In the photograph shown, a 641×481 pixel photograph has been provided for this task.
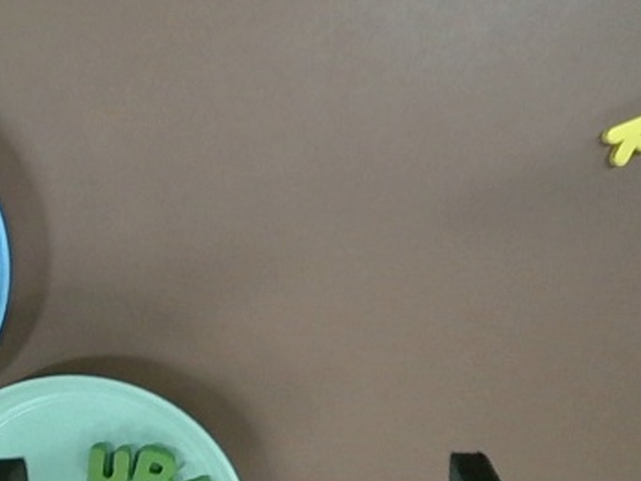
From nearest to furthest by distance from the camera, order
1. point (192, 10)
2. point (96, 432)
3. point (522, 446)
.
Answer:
1. point (192, 10)
2. point (96, 432)
3. point (522, 446)

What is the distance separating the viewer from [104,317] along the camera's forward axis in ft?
1.336

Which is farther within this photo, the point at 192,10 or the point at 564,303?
the point at 564,303

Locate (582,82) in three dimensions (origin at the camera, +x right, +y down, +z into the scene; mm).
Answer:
(150, -91, 409)

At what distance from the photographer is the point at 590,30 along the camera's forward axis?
40.5 cm

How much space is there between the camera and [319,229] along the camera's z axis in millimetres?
410

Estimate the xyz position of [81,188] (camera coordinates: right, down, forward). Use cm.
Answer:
(-13.5, -2.9, 39.5)

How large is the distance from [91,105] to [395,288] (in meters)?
0.201

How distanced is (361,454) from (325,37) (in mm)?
244

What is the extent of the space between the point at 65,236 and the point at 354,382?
0.614 feet

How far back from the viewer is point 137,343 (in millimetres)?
411

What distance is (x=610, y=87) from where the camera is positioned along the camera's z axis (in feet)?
1.348

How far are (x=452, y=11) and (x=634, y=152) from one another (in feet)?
0.439

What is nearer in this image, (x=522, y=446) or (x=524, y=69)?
(x=524, y=69)

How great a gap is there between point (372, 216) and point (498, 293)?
87 millimetres

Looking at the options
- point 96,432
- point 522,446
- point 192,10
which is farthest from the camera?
point 522,446

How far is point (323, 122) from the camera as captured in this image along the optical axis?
1.315 feet

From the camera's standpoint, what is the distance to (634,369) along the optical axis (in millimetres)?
438

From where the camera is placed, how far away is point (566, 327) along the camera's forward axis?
1.412ft

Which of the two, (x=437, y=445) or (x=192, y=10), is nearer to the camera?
(x=192, y=10)

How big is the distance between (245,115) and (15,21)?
0.448 ft

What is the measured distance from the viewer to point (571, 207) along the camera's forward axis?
42.0 centimetres

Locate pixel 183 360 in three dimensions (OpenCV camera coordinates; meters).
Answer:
(-0.080, 0.069, 0.415)
